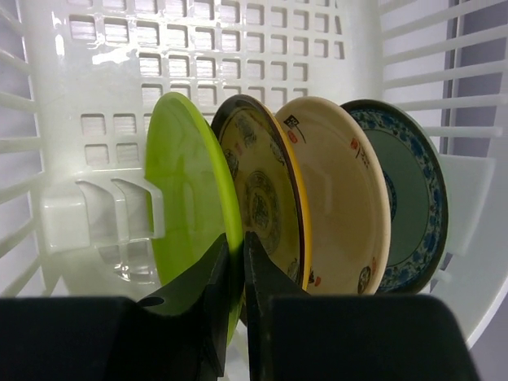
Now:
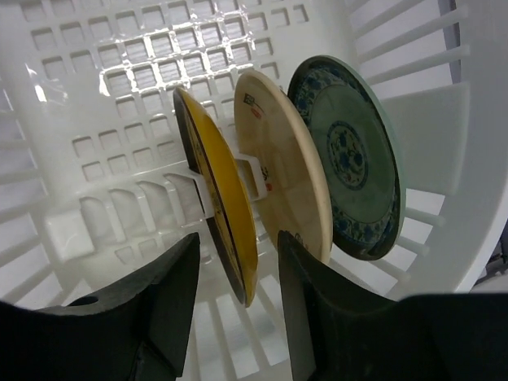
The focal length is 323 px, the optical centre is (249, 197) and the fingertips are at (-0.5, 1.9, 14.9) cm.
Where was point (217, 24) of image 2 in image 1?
[263, 35]
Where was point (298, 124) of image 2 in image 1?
[375, 158]
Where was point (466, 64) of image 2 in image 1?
[495, 144]
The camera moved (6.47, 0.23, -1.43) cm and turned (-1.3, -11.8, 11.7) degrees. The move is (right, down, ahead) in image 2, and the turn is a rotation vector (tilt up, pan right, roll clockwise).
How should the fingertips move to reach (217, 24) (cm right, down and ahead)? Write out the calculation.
Same point in image 1: (263, 35)
Lens distortion: small
Without the rotation = (263, 35) rotated by (1.3, 11.8, -11.7) degrees = (296, 16)
Shift in x = 296 - 217 = 79 px
Pixels from centre = 296 - 249 = 47 px
Depth = (focal length · move right - pixels from centre · move ahead) / shift = (323 · 6.47 - 47 · (-1.43)) / 79 = (2089.81 - (-67.21)) / 79 = 2157.02 / 79 = 27.3 cm
Right of the camera ≈ -2.7 cm
Down from the camera ≈ -14.8 cm
Offset = (right, down, depth) - fingertips = (-2.7, -14.8, 27.3) - (-0.5, 1.9, 14.9) = (-2.2, -16.7, 12.4) cm
Between the fingers? no
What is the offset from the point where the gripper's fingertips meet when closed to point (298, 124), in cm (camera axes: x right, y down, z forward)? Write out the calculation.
Same point in image 1: (375, 158)
Lens distortion: small
Without the rotation = (375, 158) rotated by (1.3, 11.8, -11.7) degrees = (447, 111)
Shift in x = 447 - 298 = 149 px
Pixels from centre = 447 - 249 = 198 px
Depth = (focal length · move right - pixels from centre · move ahead) / shift = (323 · 6.47 - 198 · (-1.43)) / 149 = (2089.81 - (-283.14)) / 149 = 2372.95 / 149 = 15.9 cm
Right of the camera = (x - centre x) · depth / focal length = (298 - 249) · 15.9 / 323 = 2.4 cm
Down from the camera = (y - centre y) · depth / focal length = (124 - 197) · 15.9 / 323 = -3.6 cm
Offset = (right, down, depth) - fingertips = (2.4, -3.6, 15.9) - (-0.5, 1.9, 14.9) = (2.9, -5.5, 1.0) cm
Between the fingers? no
